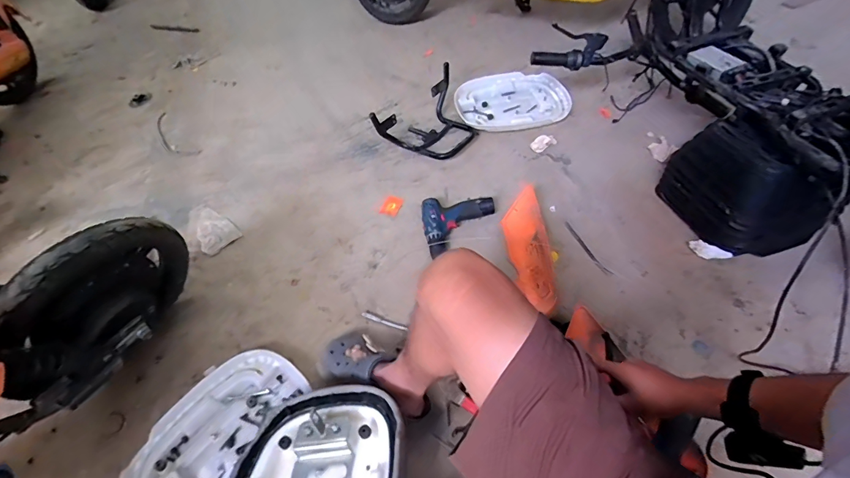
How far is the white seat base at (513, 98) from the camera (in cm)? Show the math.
Edges: (456, 109), (569, 93)
Real size ≈ 38.4 cm
Size in the image = √((569 − 456)² + (109 − 93)²) = 114 px
Focal length ≈ 400 px
Depth = focal length × real size ÷ size in the image = 400 × 38.4 ÷ 114 = 134.7 cm
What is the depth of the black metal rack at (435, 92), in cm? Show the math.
Edges: (369, 119), (449, 65)
Real size ≈ 29.6 cm
Size in the image = √((449 − 369)² + (119 − 65)²) = 97 px
Depth = focal length × real size ÷ size in the image = 400 × 29.6 ÷ 97 = 122.1 cm
